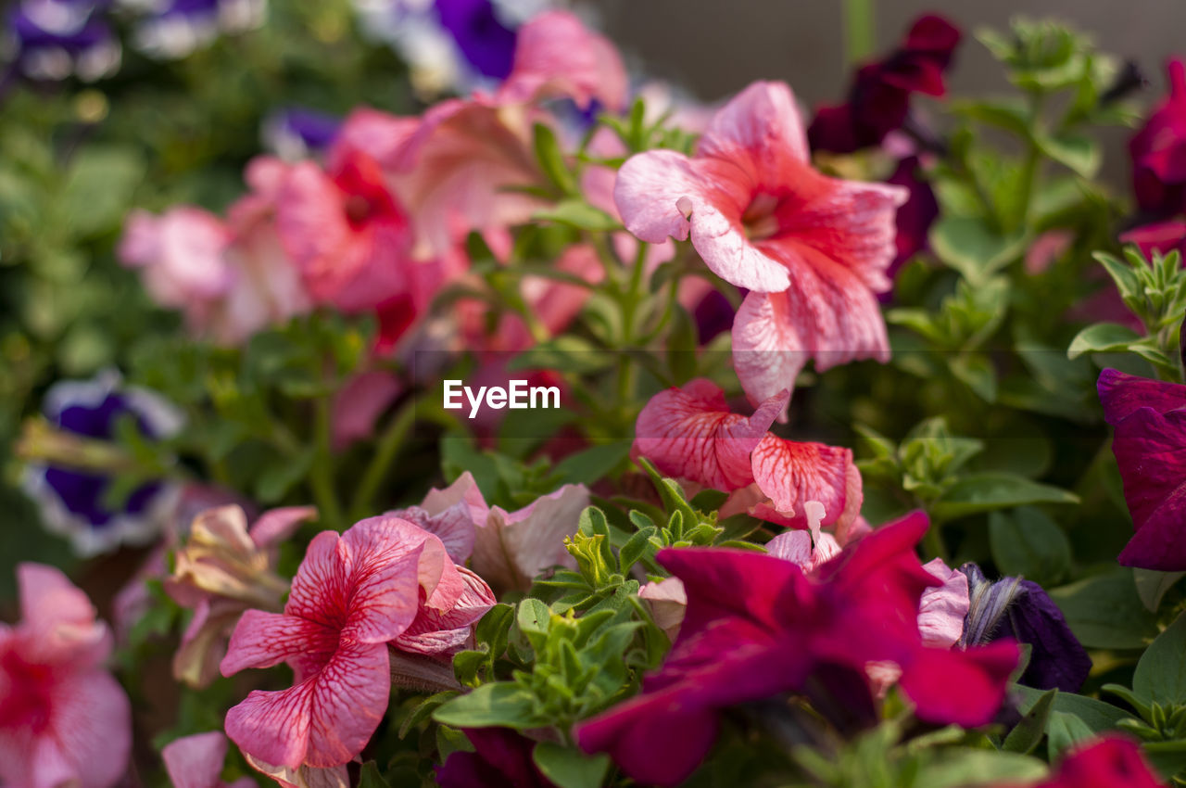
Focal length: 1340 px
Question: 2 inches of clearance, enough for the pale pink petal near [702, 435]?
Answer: Yes

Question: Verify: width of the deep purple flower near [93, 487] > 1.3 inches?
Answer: Yes

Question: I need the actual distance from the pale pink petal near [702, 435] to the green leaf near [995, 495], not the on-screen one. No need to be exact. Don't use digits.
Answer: Three inches

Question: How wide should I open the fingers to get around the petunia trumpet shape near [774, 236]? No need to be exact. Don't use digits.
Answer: Two inches

